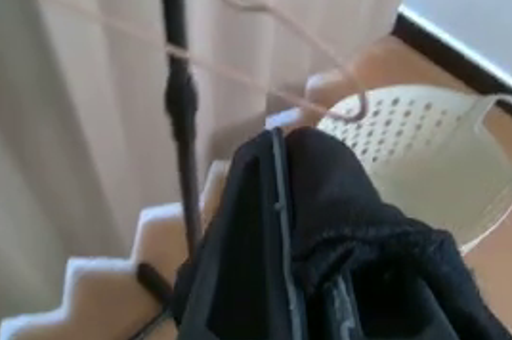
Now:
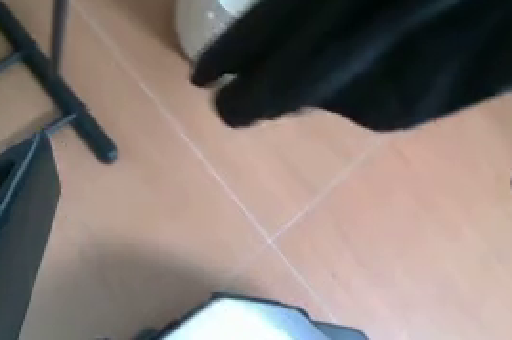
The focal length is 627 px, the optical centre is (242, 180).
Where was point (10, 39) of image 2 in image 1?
[158, 297]
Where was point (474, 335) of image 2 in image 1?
out of view
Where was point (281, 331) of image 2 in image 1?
out of view
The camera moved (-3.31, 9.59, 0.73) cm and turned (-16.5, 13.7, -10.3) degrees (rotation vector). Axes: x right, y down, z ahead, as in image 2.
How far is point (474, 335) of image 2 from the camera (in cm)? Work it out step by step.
Same point in image 1: out of view, so can't triangulate
Depth by eye ≈ 148.9 cm
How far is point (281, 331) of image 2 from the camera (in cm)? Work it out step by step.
Same point in image 1: out of view, so can't triangulate
Depth by eye ≈ 109.0 cm
